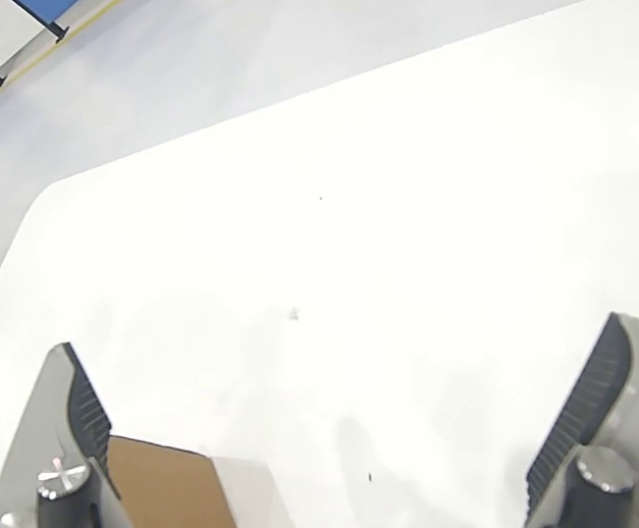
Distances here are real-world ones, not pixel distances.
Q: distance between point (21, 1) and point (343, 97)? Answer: 443 centimetres
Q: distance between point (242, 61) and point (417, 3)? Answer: 74 centimetres
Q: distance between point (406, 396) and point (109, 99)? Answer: 288 centimetres
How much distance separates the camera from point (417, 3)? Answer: 152 centimetres
